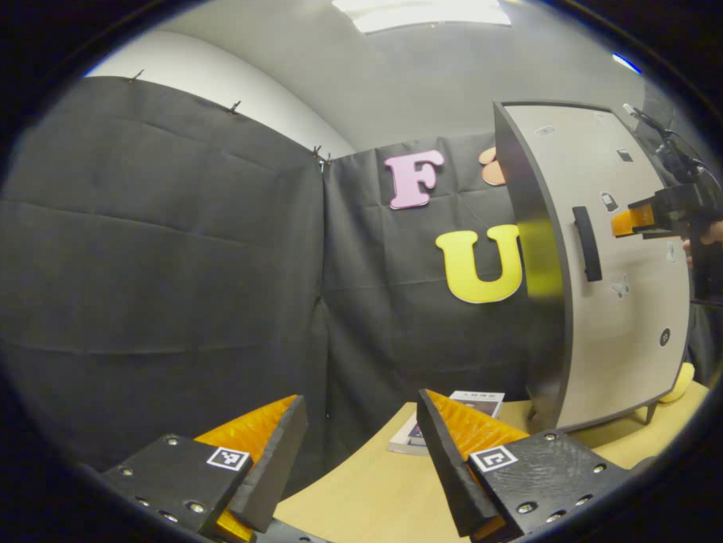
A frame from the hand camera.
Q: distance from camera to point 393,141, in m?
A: 2.773 m
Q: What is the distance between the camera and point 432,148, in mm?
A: 1168 mm
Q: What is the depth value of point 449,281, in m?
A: 0.972 m
